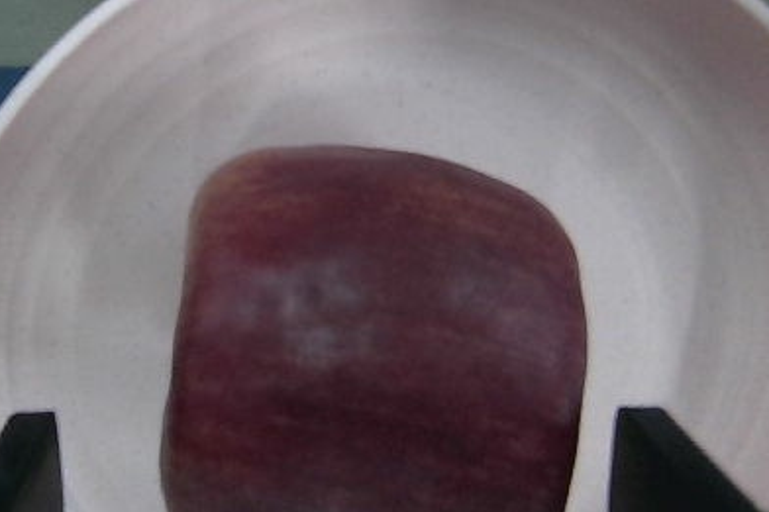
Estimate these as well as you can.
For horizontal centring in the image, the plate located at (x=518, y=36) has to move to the left.
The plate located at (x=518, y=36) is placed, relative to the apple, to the right in this shot.
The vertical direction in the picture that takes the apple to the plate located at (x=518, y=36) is up.
